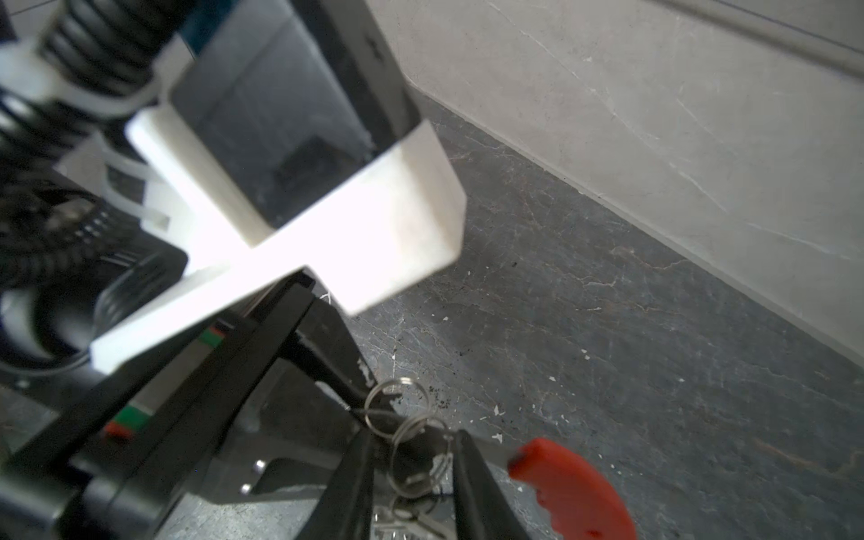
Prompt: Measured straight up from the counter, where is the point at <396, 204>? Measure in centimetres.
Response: 32.4

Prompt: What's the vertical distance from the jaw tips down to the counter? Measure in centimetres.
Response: 25.5

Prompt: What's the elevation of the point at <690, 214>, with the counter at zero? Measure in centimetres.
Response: 3.9

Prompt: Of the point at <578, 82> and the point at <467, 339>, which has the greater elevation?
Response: point at <578, 82>

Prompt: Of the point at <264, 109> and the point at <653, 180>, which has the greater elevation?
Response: point at <264, 109>

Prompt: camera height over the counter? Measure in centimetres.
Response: 36.3

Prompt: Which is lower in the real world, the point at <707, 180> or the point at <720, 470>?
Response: point at <720, 470>

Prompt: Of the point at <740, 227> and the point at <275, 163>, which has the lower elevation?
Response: point at <740, 227>

